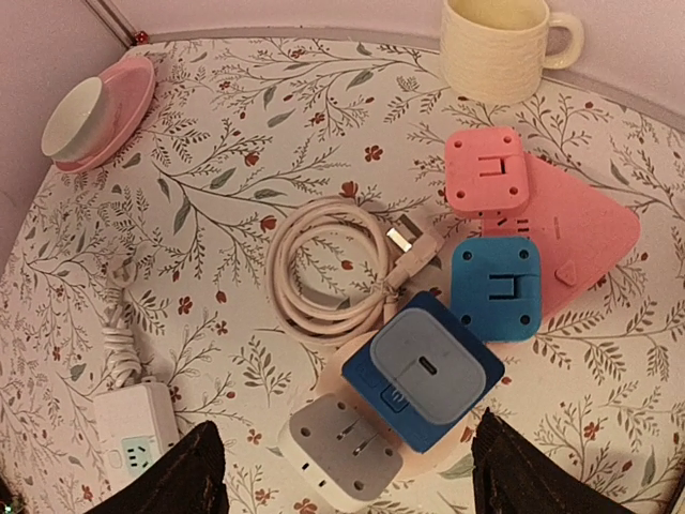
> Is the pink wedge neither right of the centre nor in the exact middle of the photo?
no
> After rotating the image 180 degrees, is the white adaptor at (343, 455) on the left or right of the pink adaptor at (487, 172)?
right
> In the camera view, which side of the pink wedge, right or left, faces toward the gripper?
left
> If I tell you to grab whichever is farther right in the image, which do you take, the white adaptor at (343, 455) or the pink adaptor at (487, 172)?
the pink adaptor
